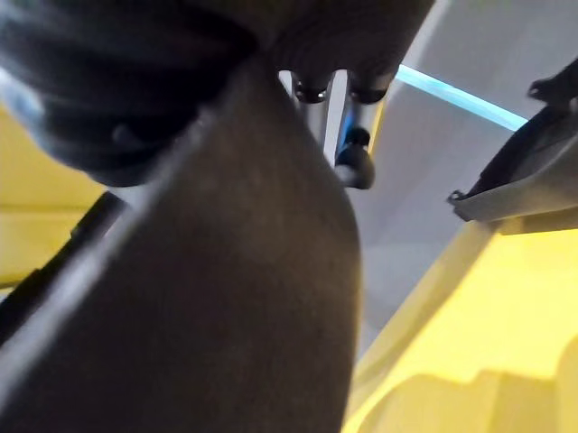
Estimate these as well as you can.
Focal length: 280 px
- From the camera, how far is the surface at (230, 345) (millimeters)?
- Approximately 63 mm.
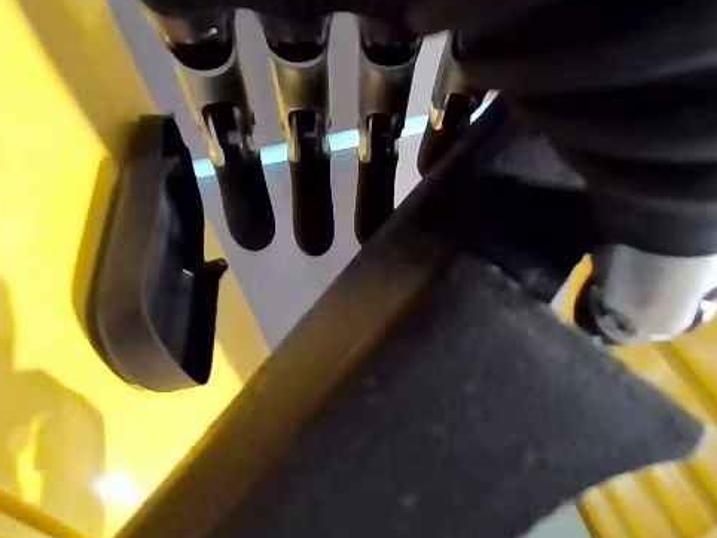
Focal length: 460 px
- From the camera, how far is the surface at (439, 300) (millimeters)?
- Approximately 72 mm.
